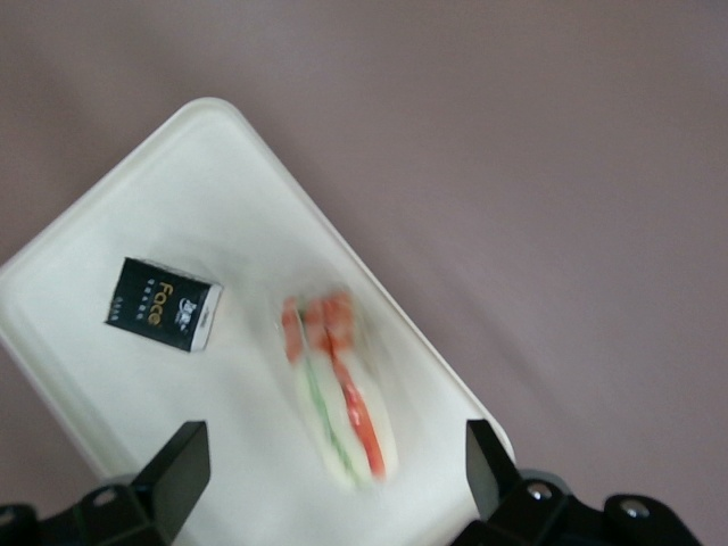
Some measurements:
Q: Estimate, in the real 3D scene, the distance from the cream tray located at (171, 205) to the small black box located at (162, 305). A rough figure will do.
A: 9 cm.
Q: How much is the distance from pixel (540, 230) to pixel (403, 460)? A rough figure will do.
A: 21 cm.
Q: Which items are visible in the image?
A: The image shows a tray, a small box with printed lettering, an item resembling a wrapped sandwich or sushi, and two gripper fingers.
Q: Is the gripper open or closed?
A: The gripper is open.
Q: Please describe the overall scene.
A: A white tray with rounded corners rests at an angle on a plain, mauve-grey surface. It holds a small dark box with printed lettering and an elongated food-like item in white, orange-red and green. Two black gripper fingers extend into view from the bottom edge.
